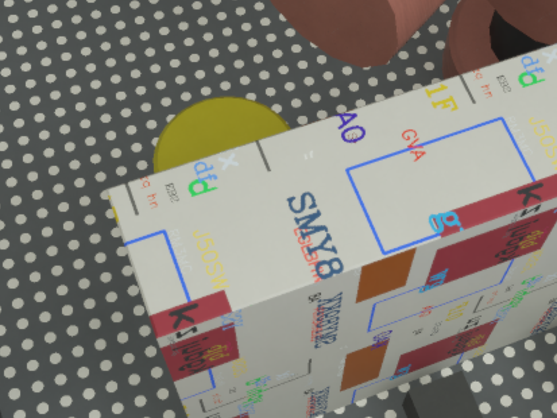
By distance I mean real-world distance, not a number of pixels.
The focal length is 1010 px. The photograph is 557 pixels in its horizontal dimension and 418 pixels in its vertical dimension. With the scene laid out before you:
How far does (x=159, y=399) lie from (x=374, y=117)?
220mm

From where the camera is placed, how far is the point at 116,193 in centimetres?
33.7

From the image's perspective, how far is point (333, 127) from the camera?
0.35 m

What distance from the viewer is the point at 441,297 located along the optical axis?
391mm

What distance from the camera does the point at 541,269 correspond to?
0.41 meters

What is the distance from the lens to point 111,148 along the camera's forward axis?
1.850 feet

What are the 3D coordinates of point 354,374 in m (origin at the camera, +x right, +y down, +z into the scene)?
(0.034, 0.074, 0.449)

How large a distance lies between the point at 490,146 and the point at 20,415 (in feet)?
0.93

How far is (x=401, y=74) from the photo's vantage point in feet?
1.91

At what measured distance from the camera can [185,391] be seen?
0.38 meters

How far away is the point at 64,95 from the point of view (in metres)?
0.58

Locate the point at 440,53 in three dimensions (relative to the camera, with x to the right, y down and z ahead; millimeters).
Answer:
(94, -91, 589)

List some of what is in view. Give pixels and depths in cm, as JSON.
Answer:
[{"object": "box", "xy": [449, 217], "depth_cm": 33.2}, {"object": "cube", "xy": [443, 413], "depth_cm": 47.0}]
